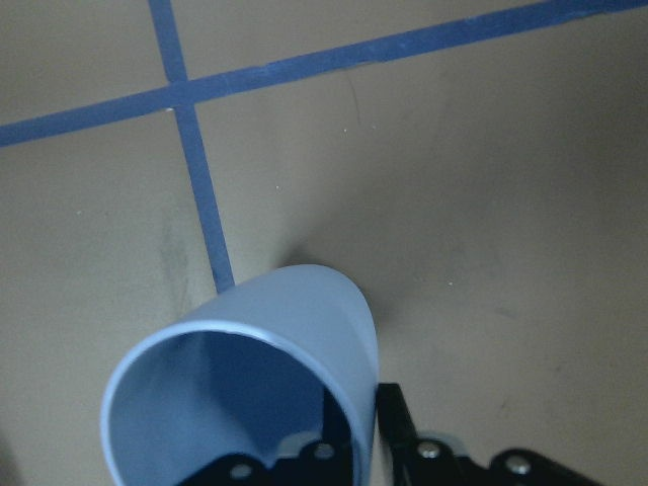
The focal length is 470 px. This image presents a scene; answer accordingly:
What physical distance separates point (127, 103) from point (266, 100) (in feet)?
0.22

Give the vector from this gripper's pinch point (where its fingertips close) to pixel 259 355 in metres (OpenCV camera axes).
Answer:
(-0.043, -0.007, 0.054)

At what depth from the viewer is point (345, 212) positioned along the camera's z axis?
0.21m

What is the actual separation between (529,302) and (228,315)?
0.15 metres

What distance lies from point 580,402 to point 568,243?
0.08 m

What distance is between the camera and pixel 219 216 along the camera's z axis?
8.75 inches

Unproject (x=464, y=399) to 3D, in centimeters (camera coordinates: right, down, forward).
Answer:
(6.5, 7.7, 22.7)

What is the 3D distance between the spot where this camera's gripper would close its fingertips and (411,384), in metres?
0.08

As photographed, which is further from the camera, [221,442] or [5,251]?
[5,251]

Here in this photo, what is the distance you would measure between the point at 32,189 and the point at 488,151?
0.22m

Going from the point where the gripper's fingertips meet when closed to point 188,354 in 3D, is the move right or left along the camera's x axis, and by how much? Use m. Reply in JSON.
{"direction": "left", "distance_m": 0.062}

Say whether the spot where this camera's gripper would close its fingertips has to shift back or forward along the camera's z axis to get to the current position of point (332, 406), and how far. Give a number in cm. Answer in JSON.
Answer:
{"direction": "back", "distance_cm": 2.1}

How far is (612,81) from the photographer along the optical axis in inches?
7.42

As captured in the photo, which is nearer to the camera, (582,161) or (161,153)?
(582,161)

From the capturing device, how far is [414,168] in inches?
8.11

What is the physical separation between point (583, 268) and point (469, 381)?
0.07m

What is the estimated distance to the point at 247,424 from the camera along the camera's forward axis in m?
0.18

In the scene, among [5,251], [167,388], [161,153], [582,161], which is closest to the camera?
[167,388]

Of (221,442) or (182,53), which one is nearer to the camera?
(221,442)

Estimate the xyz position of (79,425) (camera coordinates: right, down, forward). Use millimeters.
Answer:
(-140, 104, 260)

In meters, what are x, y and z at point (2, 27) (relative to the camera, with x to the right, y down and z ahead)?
(-0.152, -0.098, 0.215)

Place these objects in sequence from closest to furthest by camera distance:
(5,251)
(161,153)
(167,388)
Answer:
(167,388)
(161,153)
(5,251)

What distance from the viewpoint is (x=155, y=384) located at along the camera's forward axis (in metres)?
0.15

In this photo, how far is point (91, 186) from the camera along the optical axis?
0.745ft

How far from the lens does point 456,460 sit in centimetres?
11.1

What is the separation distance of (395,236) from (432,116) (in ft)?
0.18

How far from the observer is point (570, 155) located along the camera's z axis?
197mm
